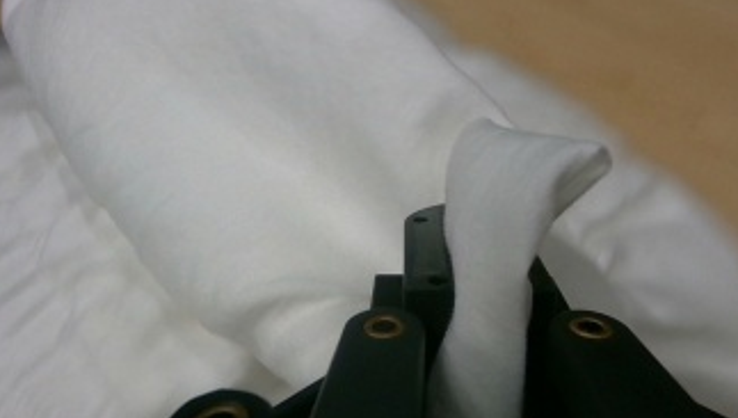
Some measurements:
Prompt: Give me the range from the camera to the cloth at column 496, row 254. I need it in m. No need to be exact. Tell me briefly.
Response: Looking through the camera, the cloth at column 496, row 254 is about 0.08 meters away.

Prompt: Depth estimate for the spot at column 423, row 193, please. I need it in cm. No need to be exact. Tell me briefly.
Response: The spot at column 423, row 193 is at a depth of 13 centimeters.

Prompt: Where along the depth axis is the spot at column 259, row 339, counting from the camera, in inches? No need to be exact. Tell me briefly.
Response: The distance between the lens and the spot at column 259, row 339 is 5 inches.

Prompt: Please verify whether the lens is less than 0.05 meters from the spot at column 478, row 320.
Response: No

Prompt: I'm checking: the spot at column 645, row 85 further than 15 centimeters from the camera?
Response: Yes

